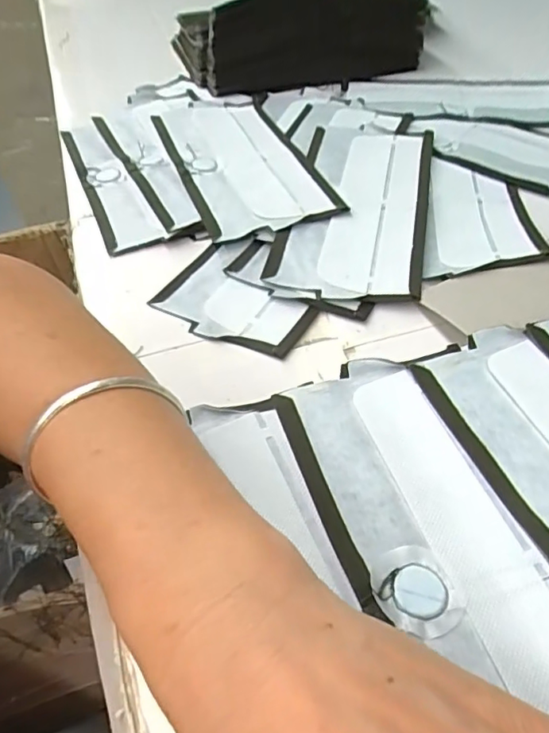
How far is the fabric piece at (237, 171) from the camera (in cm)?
49.8
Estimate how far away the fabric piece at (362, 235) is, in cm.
44.5
